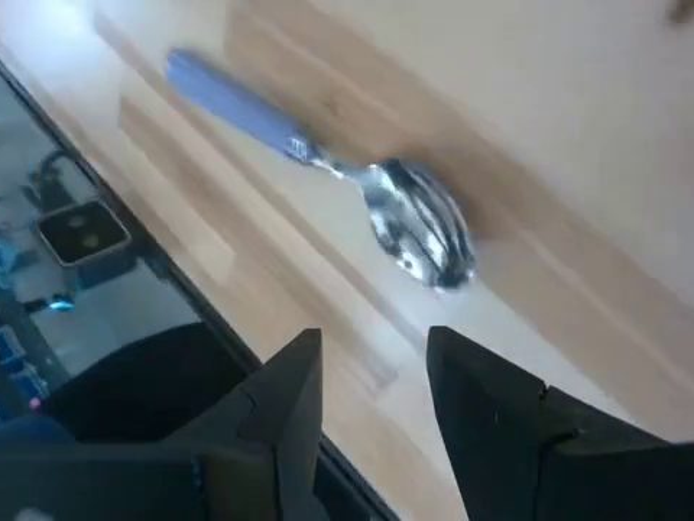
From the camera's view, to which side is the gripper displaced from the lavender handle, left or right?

right

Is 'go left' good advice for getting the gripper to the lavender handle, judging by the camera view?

yes

